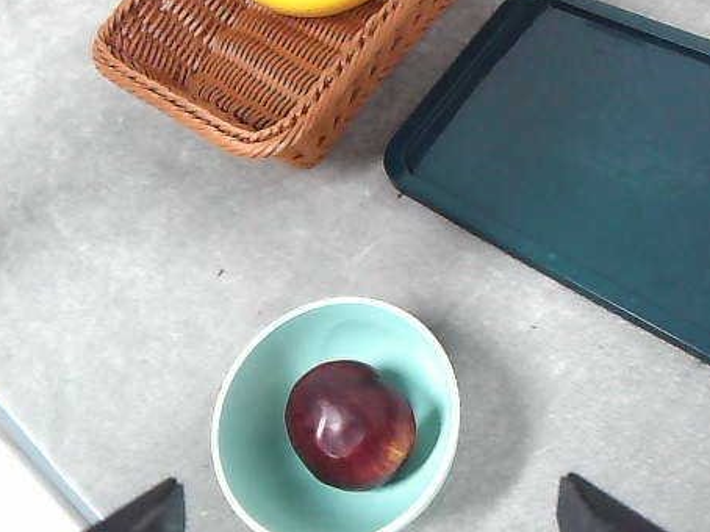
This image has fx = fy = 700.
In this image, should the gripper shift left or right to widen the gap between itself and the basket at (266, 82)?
right
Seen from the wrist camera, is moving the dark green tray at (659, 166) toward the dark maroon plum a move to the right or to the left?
left
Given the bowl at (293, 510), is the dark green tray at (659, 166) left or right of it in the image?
right
